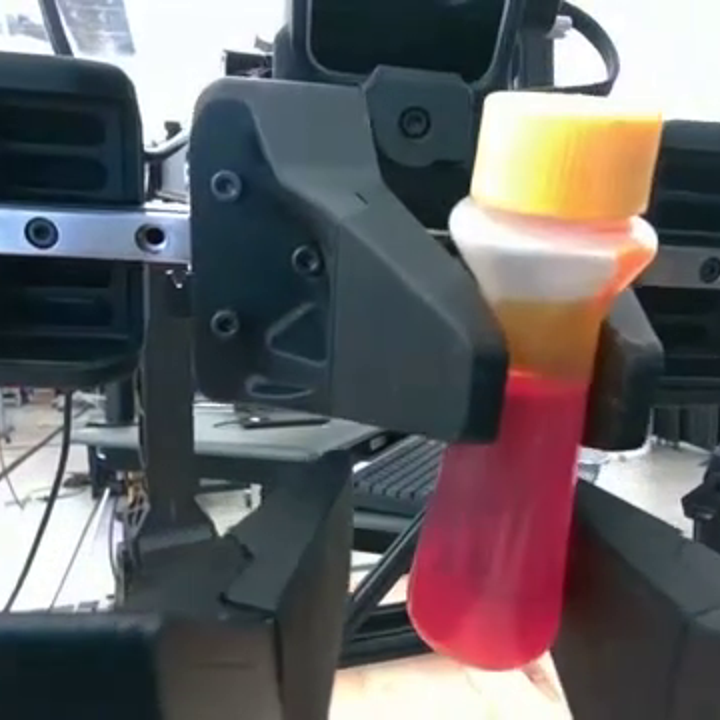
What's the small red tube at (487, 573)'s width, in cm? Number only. 1.6
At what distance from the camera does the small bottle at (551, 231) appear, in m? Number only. 0.061
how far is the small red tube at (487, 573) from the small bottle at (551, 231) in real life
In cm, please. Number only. 3.8
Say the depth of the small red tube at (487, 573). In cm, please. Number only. 7.3
